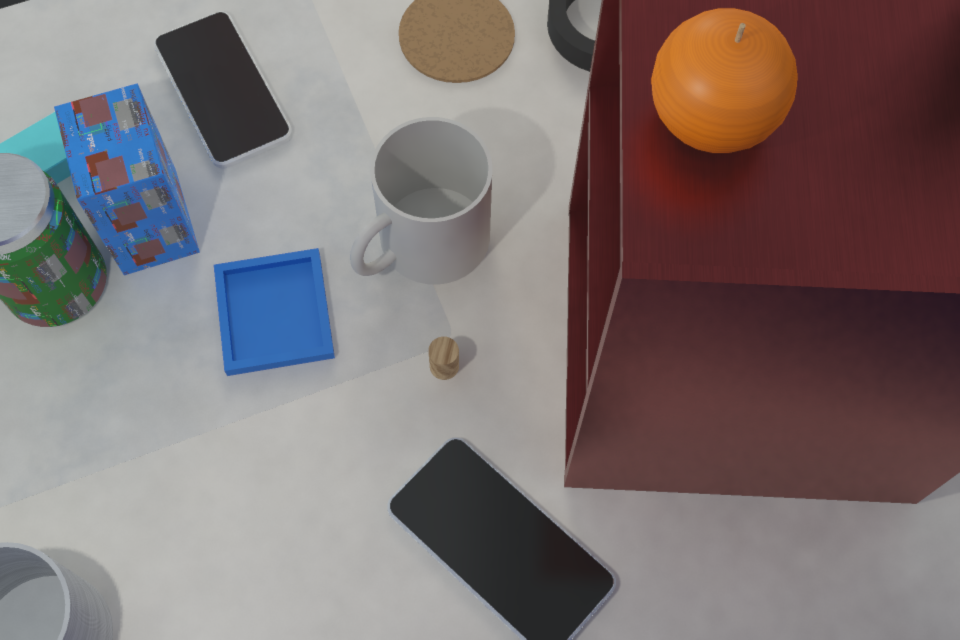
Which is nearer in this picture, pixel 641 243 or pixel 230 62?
pixel 641 243

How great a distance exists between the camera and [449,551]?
0.807m

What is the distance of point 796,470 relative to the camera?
77.2 centimetres

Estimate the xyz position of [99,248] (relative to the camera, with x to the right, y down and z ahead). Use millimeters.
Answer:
(-301, -57, 910)

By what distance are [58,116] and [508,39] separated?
0.380 m

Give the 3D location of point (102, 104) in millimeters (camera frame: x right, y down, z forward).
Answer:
(-270, -154, 823)

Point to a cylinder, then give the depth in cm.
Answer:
(443,358), 84.1 cm

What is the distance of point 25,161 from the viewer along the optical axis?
78.8 centimetres

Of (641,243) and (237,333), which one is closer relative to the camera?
(641,243)

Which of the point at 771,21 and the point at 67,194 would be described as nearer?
the point at 771,21

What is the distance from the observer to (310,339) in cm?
87.7

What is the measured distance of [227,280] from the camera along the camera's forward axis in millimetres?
896

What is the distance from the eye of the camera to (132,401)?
858 mm

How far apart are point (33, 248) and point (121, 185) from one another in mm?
72

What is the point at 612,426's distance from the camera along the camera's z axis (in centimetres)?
70.6

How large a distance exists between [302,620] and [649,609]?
0.241 meters

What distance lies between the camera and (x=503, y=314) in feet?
2.921

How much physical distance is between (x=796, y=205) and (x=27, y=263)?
52.3 centimetres

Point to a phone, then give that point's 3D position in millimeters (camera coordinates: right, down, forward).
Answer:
(501,544), at (15, 158, 809)
